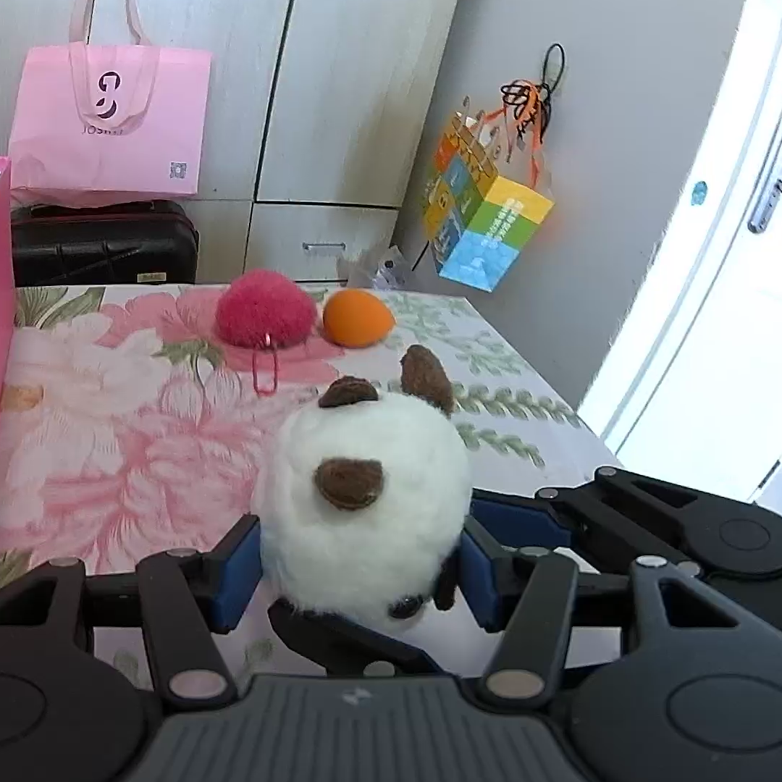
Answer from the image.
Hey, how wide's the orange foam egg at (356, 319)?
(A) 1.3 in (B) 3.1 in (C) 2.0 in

(C)

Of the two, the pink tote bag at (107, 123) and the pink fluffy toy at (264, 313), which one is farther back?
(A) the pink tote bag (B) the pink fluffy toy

(A)

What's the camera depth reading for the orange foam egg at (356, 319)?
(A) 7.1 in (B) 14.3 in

(B)

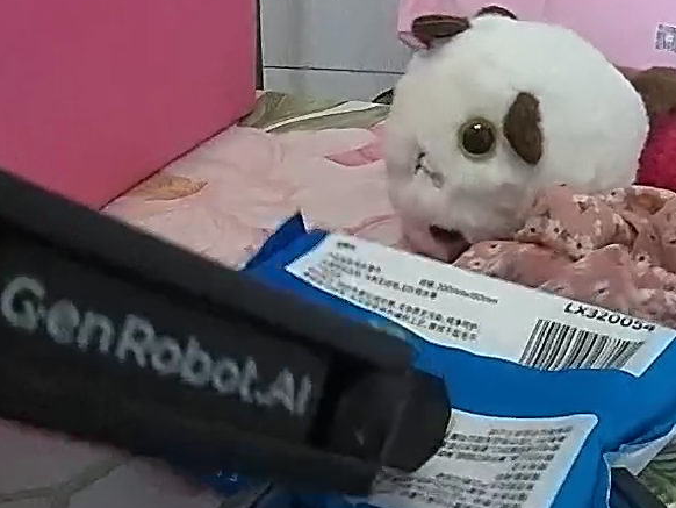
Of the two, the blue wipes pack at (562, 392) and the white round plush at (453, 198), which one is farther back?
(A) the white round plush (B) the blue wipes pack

(A)

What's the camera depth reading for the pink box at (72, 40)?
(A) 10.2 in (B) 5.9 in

(A)

